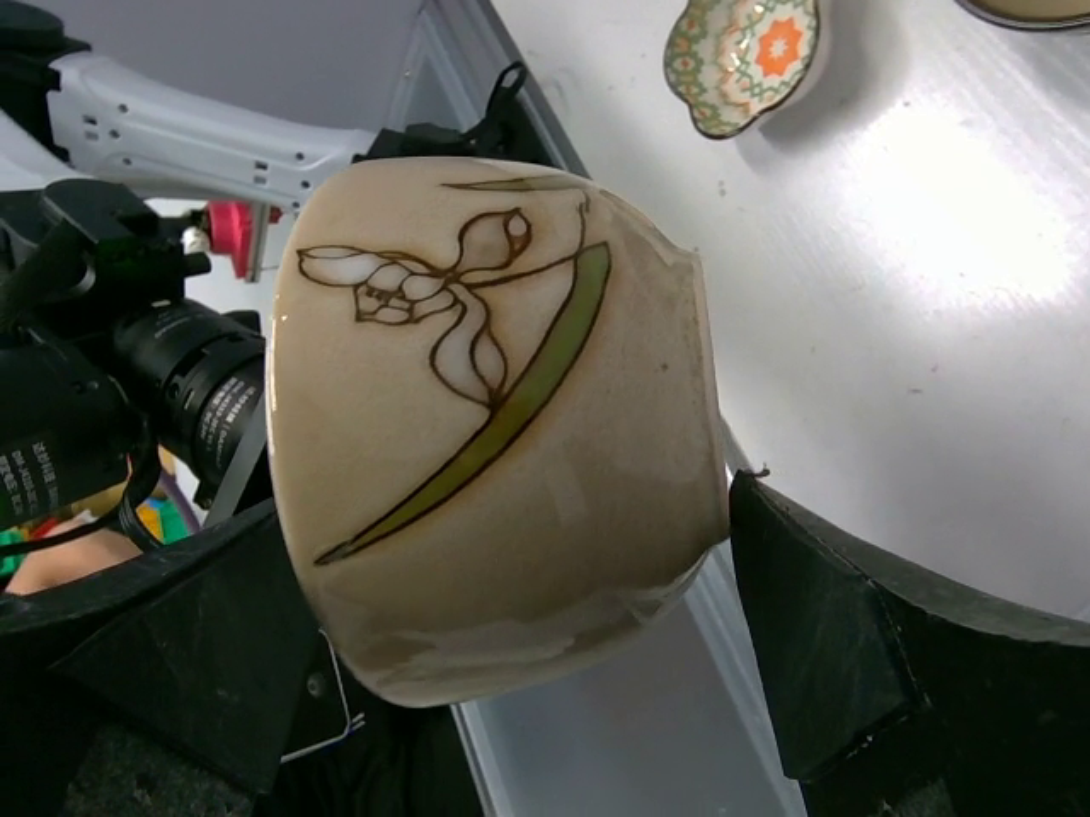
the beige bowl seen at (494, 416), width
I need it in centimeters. approx. 7 centimeters
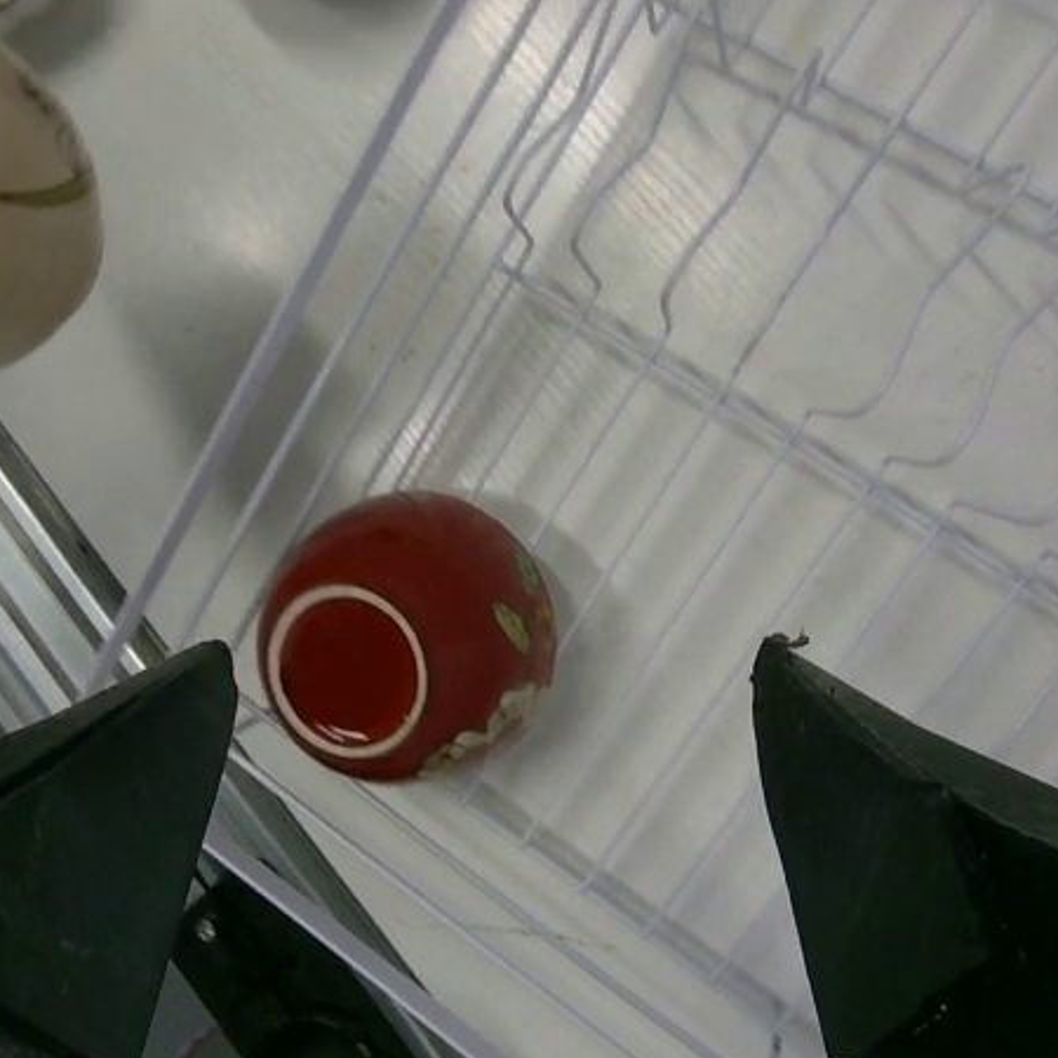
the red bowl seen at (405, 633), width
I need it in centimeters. approx. 11 centimeters
